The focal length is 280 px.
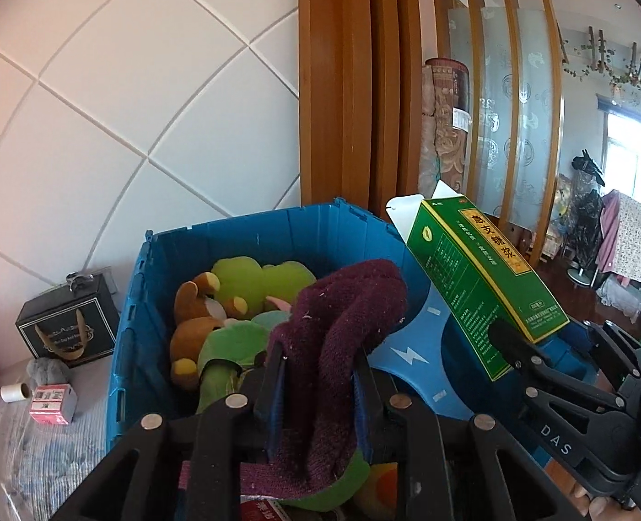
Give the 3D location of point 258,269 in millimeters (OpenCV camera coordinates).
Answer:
(-110, 16, 495)

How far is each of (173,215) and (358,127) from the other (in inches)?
22.82

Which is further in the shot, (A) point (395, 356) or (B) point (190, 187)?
(B) point (190, 187)

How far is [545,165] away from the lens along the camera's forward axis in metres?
0.92

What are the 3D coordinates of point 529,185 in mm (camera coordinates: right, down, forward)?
(980, -368, 1019)

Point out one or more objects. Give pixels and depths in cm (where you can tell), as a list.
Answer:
- blue crate (243, 232): 53.1 cm
- black gift box (67, 324)
- white roll (13, 392)
- brown bear (197, 314): 35.2 cm
- worktop (18, 451)
- small pink box (52, 399)

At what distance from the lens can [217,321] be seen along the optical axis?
1.087 feet

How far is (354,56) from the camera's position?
2.139 feet

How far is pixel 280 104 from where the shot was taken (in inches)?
29.24

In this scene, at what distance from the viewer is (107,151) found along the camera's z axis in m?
0.50

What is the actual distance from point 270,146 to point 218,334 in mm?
657

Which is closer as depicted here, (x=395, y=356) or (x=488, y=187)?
(x=395, y=356)

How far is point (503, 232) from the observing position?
1147 mm

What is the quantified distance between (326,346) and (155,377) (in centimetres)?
19.9

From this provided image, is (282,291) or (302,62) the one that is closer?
(282,291)

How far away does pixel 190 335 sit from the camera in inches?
11.77

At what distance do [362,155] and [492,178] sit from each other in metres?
0.82

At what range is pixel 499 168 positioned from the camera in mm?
1125
